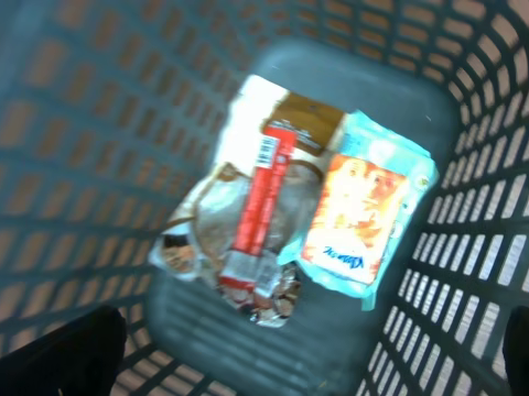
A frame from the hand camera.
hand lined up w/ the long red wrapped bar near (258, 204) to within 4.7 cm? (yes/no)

No

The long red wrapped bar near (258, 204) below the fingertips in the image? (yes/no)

No.

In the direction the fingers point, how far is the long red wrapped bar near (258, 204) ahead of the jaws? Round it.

Looks like 23 cm.

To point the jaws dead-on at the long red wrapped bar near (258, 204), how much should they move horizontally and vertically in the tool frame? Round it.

Move 5 cm left and 8 cm down.

